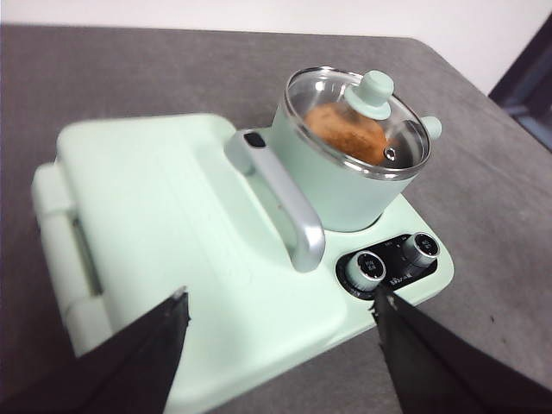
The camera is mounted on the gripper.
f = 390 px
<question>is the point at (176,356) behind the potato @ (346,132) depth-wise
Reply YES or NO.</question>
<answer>NO.</answer>
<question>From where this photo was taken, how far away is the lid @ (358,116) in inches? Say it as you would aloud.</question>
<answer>Fifteen inches.</answer>
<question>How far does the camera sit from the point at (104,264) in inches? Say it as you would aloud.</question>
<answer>Eleven inches.</answer>
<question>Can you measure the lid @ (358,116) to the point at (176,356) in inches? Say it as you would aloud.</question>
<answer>Twelve inches.</answer>
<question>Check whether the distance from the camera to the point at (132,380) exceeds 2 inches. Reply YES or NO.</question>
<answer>YES.</answer>
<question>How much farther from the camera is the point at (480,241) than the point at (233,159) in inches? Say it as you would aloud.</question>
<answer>Eight inches.</answer>
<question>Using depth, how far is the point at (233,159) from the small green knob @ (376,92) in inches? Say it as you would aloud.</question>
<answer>Six inches.</answer>
